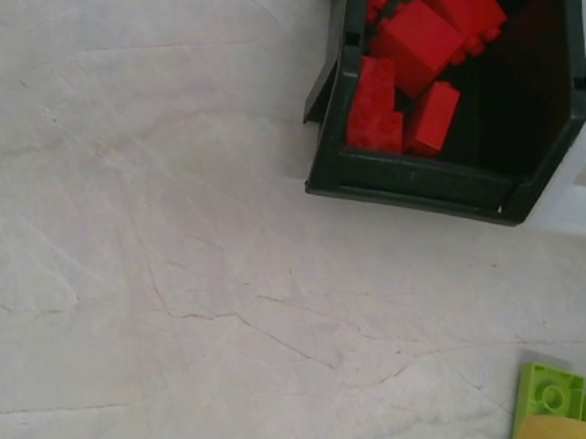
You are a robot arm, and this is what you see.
Question: From this vantage point, how far off is pixel 510,290?
Answer: 31.6cm

Question: Length of the straight line joining the black container at 453,185 and pixel 8,387?
Answer: 24.5cm

Question: Which one's nearer, pixel 539,236 or the black container at 453,185?
Answer: the black container at 453,185

